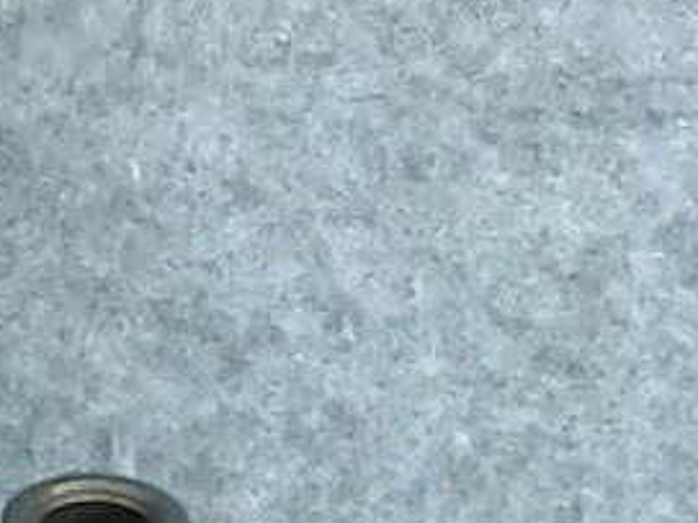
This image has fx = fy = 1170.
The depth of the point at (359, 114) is 18.6 centimetres.
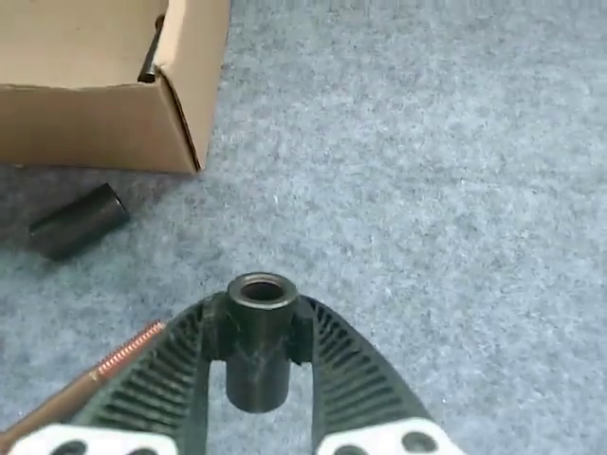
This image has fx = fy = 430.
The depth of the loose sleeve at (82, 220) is 17.1 centimetres.
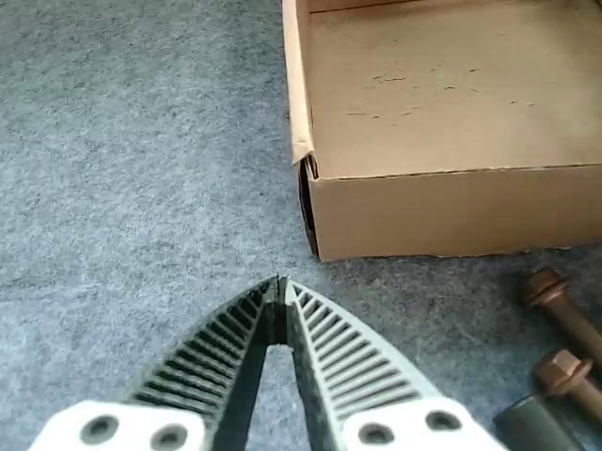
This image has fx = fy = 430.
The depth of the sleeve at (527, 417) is 12.6 centimetres.
